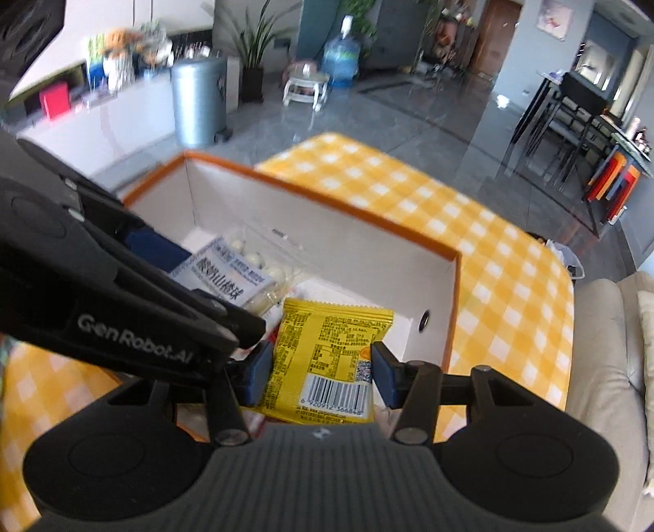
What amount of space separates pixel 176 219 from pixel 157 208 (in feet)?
0.14

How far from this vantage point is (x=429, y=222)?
1.472 feet

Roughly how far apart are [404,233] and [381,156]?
36.0 centimetres

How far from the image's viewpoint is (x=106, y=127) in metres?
0.94

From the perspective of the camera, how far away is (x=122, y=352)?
0.06 meters

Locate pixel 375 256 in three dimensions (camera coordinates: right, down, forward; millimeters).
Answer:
(49, -18, 282)

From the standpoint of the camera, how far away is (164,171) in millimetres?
265

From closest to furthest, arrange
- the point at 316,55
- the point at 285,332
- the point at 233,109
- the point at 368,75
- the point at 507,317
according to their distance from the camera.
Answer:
1. the point at 285,332
2. the point at 507,317
3. the point at 233,109
4. the point at 316,55
5. the point at 368,75

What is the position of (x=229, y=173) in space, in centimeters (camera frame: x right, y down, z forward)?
(-9.0, -9.9, 27.6)

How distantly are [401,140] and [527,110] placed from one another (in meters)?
1.81

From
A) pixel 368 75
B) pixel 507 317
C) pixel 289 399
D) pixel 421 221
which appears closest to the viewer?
pixel 289 399

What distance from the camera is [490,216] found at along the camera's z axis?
493mm

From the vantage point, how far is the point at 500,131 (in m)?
2.23

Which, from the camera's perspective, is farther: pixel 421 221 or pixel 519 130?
pixel 519 130

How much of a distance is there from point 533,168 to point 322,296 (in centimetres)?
240.3

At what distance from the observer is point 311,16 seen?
166.9 centimetres

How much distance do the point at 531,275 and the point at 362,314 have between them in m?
0.42

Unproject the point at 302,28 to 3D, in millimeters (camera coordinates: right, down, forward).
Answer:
(-152, -1824, 1712)

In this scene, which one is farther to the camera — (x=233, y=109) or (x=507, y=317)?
(x=233, y=109)

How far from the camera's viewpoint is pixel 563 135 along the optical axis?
1764 mm

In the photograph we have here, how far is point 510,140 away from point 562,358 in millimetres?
2593

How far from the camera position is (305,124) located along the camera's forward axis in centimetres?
148.8

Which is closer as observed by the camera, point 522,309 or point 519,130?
point 522,309
